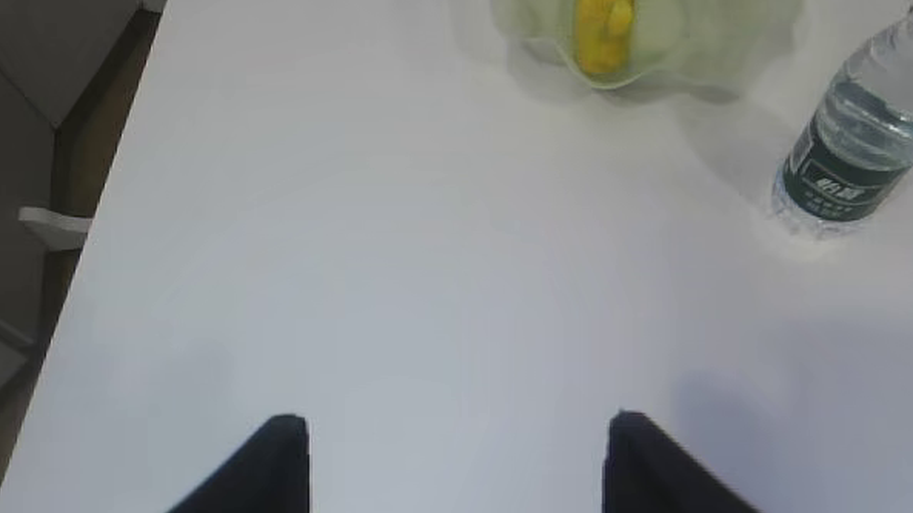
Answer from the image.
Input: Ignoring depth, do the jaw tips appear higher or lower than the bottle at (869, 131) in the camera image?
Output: Lower
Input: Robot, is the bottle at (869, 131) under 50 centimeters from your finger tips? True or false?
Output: True
